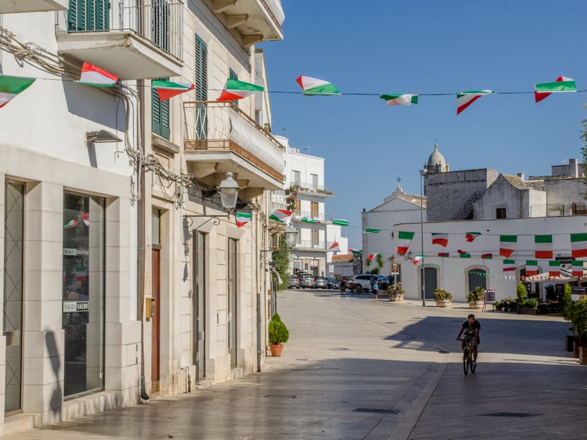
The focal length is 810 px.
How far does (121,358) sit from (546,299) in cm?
4033

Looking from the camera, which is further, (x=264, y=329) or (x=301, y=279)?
(x=301, y=279)

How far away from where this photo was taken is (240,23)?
701 inches

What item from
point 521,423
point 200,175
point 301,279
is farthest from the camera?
point 301,279

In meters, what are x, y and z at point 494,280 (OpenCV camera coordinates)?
(13.35, 4.00, 53.48)

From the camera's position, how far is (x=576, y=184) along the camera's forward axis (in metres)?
60.0

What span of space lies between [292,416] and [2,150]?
5.55m

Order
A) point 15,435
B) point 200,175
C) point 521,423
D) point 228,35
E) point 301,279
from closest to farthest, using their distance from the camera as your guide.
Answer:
point 15,435, point 521,423, point 200,175, point 228,35, point 301,279

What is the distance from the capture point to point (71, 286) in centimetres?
1053

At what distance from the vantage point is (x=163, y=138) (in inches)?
525

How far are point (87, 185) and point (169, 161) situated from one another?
3.39 metres

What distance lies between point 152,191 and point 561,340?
2250cm

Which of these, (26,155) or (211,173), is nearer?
(26,155)

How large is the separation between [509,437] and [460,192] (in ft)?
195

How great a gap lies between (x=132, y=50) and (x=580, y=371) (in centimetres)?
1453

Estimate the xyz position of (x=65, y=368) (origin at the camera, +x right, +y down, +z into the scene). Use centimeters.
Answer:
(-287, 187, 1018)

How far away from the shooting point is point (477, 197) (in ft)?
218

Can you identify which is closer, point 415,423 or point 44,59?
point 44,59

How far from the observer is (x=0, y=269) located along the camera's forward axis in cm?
860

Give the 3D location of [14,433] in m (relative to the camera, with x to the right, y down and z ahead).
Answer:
(-3.01, 2.31, 8.74)

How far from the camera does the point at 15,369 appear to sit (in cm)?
925

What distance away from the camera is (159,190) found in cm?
1315

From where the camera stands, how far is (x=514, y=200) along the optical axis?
60245mm
